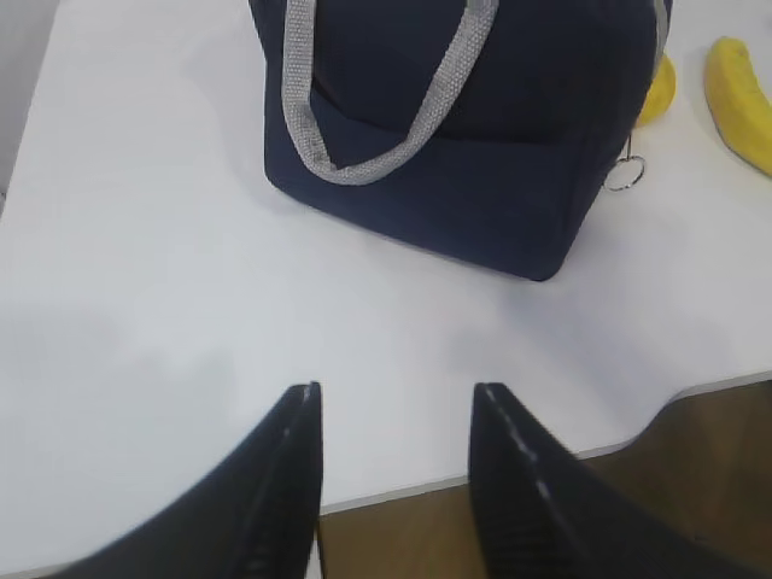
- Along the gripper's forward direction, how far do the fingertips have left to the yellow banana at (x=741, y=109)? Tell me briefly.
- Looks like 0.346 meters.
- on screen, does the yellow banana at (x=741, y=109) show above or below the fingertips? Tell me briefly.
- The yellow banana at (x=741, y=109) appears above the fingertips in the frame.
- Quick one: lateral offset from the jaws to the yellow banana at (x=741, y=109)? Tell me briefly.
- Close to 0.250 meters to the right.
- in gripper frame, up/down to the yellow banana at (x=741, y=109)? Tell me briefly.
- 0.029 meters up in the tool frame.
